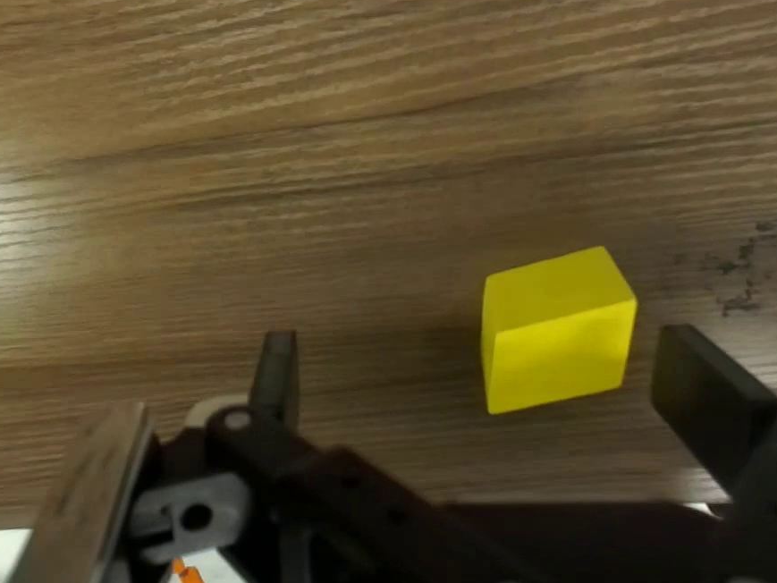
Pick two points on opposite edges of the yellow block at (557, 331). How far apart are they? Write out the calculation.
True span ~ 5.2 cm
Edge pixels: (542, 261), (571, 397)
Span in the image = sqrt((571 - 542)**2 + (397 - 261)**2) = 139 px
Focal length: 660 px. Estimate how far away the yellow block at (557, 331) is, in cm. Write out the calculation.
Depth = focal length * true span / span in the image = 660 * 5.2 / 139 = 24.7 cm
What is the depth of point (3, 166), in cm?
24.9
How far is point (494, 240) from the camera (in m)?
0.243
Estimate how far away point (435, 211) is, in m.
0.239
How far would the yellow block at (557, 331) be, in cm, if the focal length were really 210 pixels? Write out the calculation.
Depth = focal length * true span / span in the image = 210 * 5.2 / 139 = 7.9 cm
